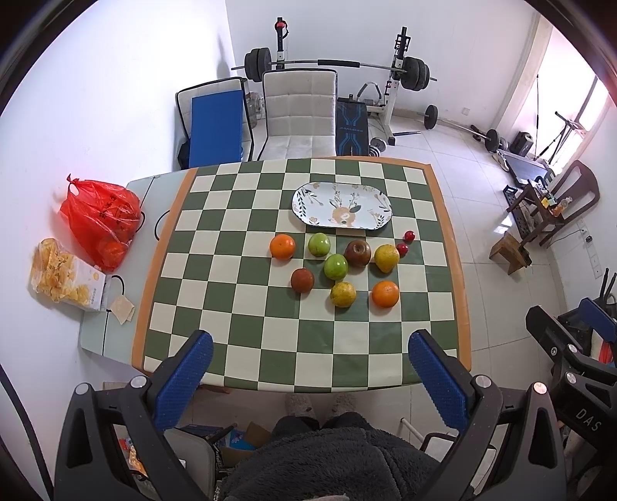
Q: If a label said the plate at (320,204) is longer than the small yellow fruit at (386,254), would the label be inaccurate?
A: No.
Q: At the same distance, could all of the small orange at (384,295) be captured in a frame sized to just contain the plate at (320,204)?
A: Yes.
